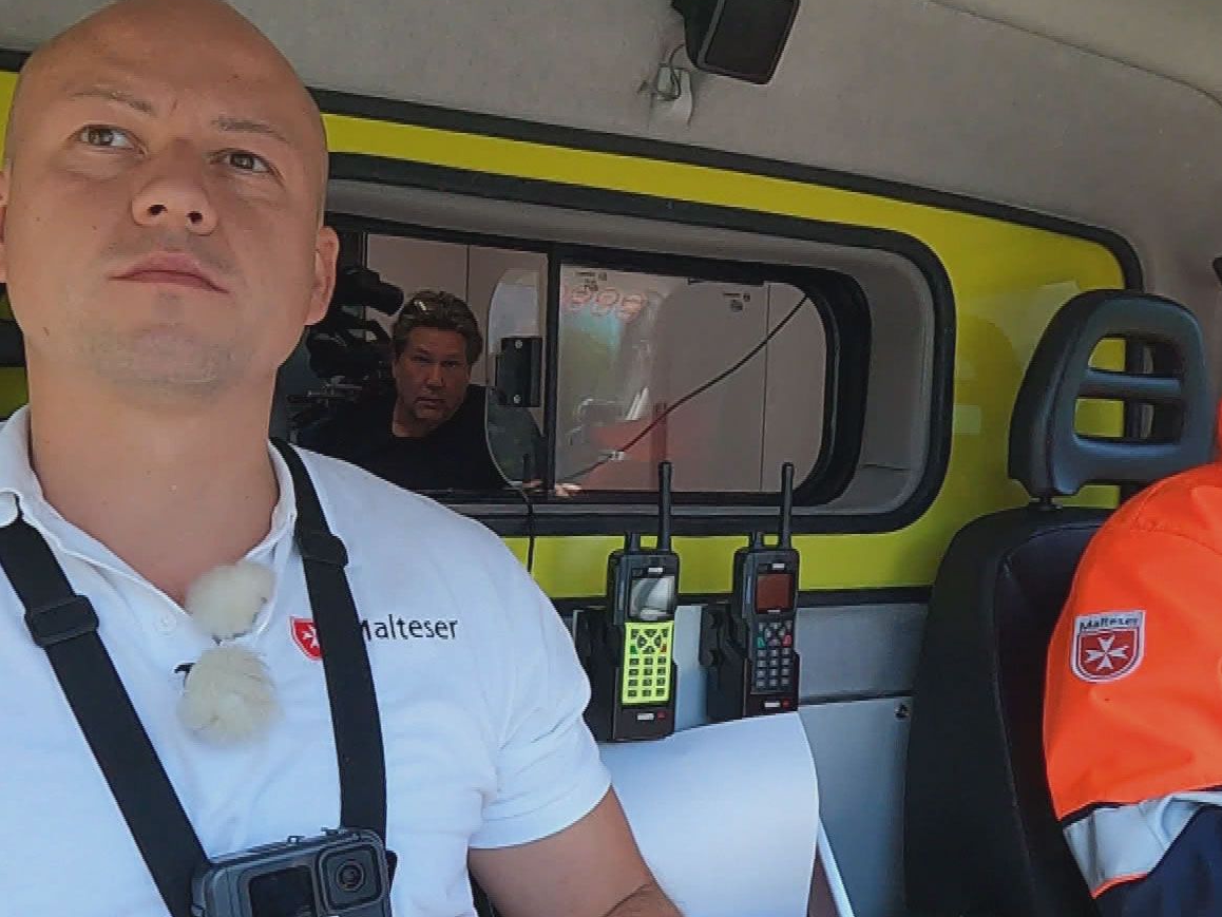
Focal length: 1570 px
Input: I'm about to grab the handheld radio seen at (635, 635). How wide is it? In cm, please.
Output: 6.7 cm
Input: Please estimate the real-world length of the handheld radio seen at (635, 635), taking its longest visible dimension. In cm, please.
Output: 19.3 cm
